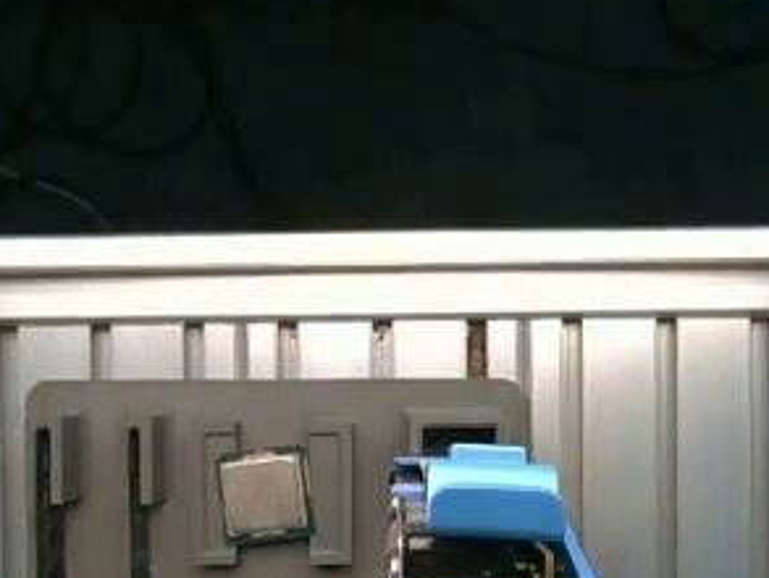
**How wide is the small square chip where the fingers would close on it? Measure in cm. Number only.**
3.6

